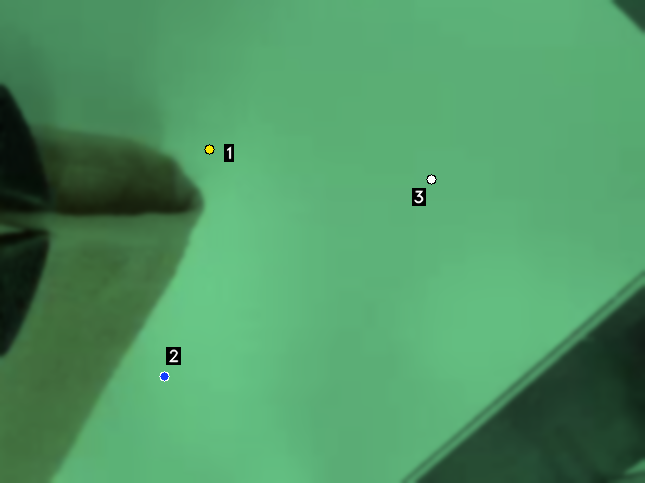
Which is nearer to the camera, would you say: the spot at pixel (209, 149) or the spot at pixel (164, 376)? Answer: spot at pixel (209, 149)
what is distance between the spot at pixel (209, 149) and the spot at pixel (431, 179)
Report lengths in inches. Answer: 5.1
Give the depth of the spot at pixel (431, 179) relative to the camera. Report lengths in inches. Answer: 13.3
